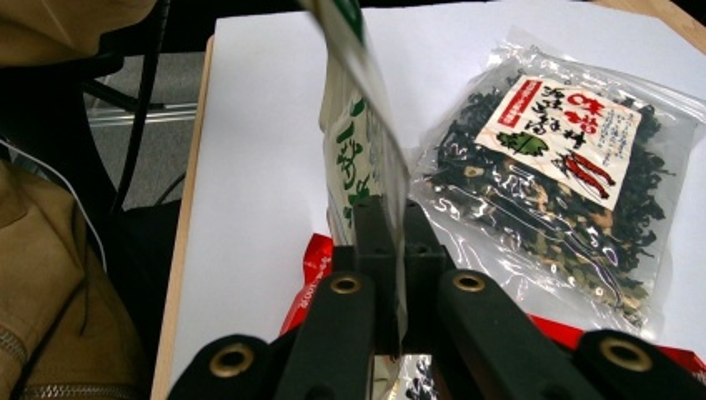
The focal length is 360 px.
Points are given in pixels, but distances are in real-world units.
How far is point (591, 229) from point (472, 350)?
217mm

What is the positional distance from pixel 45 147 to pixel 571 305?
1.382 ft

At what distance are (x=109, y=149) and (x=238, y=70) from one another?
1.076 m

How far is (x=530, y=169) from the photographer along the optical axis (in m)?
0.247

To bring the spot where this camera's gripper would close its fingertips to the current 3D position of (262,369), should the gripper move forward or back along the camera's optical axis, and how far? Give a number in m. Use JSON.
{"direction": "back", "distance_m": 0.059}

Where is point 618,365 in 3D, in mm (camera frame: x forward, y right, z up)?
(51, 38, -24)

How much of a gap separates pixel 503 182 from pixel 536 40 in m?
0.227

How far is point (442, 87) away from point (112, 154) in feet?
3.943

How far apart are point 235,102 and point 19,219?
0.179m

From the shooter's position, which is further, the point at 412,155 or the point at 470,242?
the point at 412,155

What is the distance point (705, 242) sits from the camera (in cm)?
24.6

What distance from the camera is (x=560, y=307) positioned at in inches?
8.45

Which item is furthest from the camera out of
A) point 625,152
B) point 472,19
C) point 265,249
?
point 472,19

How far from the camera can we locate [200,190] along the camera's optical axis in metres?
0.274

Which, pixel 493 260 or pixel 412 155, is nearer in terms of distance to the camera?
pixel 493 260

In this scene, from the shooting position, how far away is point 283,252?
0.243m

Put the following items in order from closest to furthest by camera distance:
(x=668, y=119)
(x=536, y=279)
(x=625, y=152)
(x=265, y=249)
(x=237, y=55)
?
(x=536, y=279), (x=265, y=249), (x=625, y=152), (x=668, y=119), (x=237, y=55)

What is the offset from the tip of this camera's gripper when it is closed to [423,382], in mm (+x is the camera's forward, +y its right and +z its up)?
(76, 28, -89)

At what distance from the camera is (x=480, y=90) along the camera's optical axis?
12.16 inches

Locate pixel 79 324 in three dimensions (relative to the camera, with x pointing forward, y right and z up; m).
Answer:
(0.238, -0.181, -0.082)

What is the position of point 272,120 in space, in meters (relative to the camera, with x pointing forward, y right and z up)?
(0.316, -0.070, 0.069)

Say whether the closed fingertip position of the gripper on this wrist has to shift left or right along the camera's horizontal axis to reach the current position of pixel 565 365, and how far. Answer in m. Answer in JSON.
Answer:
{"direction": "right", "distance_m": 0.021}

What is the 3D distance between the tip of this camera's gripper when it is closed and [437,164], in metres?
0.160

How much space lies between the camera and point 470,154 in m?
0.258

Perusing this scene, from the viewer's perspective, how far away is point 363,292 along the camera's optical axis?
0.068 meters

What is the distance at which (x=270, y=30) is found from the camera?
397 millimetres

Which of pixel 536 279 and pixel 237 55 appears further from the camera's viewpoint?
pixel 237 55
